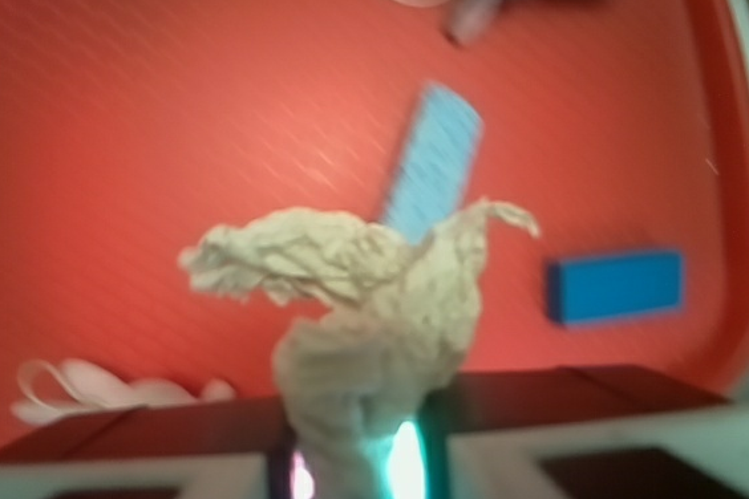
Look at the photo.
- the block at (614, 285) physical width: 1 inch.
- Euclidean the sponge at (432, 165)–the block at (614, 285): 4 inches.
